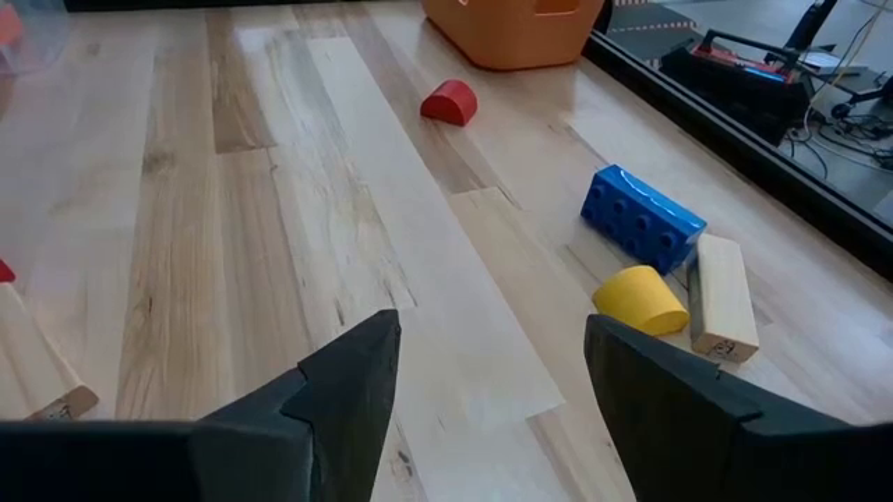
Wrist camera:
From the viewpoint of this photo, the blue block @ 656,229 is 24.6 centimetres away.
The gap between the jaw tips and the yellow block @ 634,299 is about 13.5 centimetres.
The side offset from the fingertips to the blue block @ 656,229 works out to 9.9 centimetres to the right.
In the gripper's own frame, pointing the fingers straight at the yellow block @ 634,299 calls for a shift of 7.7 centimetres to the right and 4.2 centimetres down.
